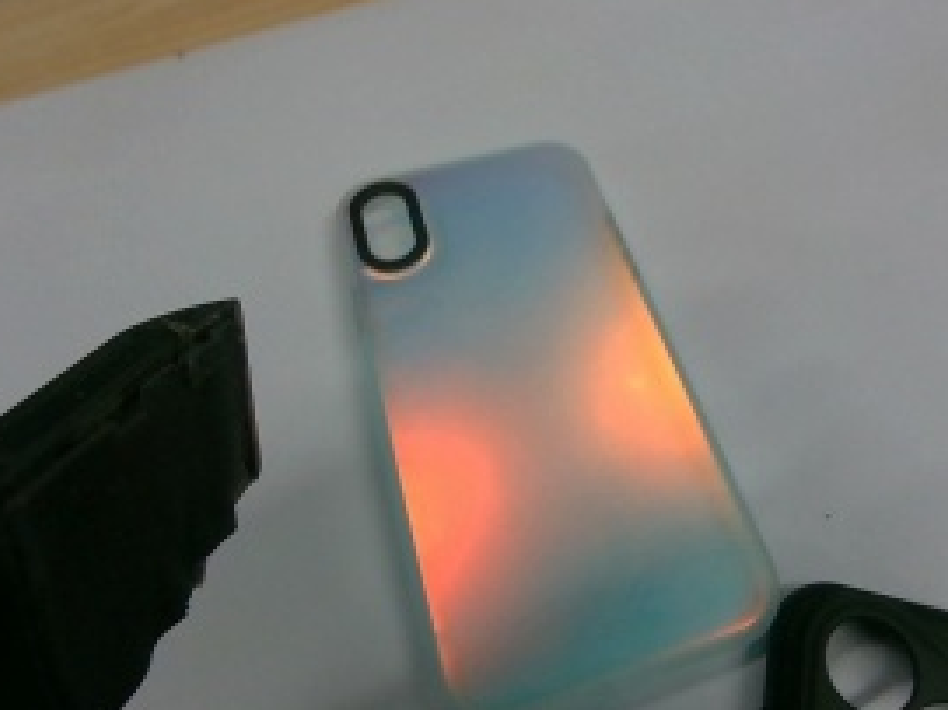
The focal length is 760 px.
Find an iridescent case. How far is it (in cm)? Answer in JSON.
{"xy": [543, 424], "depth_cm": 18.8}
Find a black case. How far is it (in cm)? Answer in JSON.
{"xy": [935, 673], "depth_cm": 14.9}
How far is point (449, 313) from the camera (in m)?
0.205
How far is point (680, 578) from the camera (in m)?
0.167
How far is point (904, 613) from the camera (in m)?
0.155
